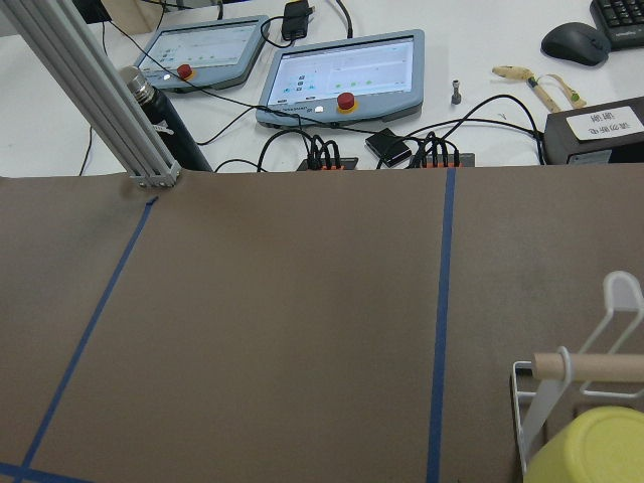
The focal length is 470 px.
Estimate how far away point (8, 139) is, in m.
1.042
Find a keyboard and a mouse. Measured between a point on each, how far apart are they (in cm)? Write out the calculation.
Keyboard: pixel (618, 19), depth ≈ 77.6 cm
Mouse: pixel (578, 42), depth ≈ 75.4 cm
Gap in the image plane ≈ 9.5 cm
Depth gap = 77.6 - 75.4 = 2.2 cm
Straight-line distance = sqrt(gap in the image plane^2 + depth gap^2) = sqrt(9.5^2 + 2.2^2) = 9.8 cm
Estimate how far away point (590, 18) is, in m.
0.825
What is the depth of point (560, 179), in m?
0.515
